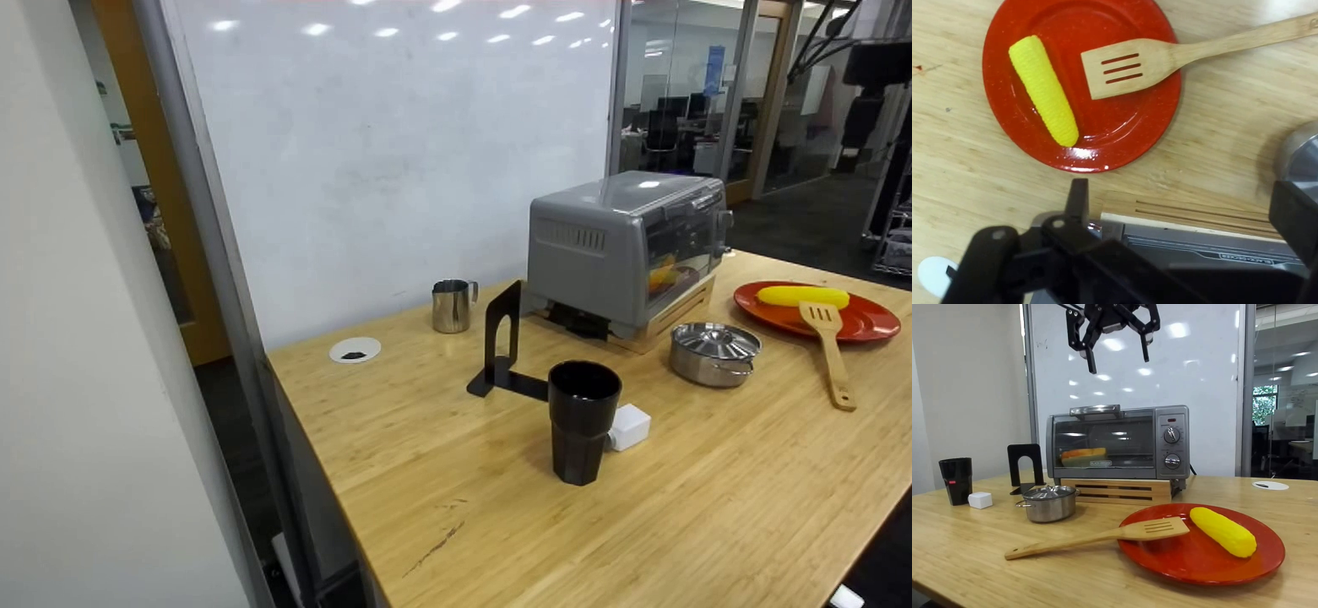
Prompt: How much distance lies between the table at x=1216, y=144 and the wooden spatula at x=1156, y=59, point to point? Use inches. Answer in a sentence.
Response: The segment joining the table at x=1216, y=144 and the wooden spatula at x=1156, y=59 has a length of 5.7 in.

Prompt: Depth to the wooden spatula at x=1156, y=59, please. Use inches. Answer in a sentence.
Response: From the viewpoint of this photo, the wooden spatula at x=1156, y=59 is 15.5 in away.

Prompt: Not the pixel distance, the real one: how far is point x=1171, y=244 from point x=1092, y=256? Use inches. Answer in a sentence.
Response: Measured in 3D, the distance from point x=1171, y=244 to point x=1092, y=256 is 12.9 in.

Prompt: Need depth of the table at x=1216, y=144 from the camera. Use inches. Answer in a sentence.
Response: From the viewpoint of this photo, the table at x=1216, y=144 is 17.8 in away.

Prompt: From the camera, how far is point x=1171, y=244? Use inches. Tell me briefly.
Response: Along the camera's viewing axis, point x=1171, y=244 is 15.8 in out.

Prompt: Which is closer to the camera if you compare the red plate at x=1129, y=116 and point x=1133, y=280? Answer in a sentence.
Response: Comparing the red plate at x=1129, y=116 with point x=1133, y=280, the nearer to the camera is point x=1133, y=280.

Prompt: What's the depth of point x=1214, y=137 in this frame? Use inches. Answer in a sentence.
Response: From the viewpoint of this photo, point x=1214, y=137 is 17.7 in away.

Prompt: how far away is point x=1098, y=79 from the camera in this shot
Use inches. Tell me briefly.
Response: From the lens, point x=1098, y=79 is about 16.0 in away.

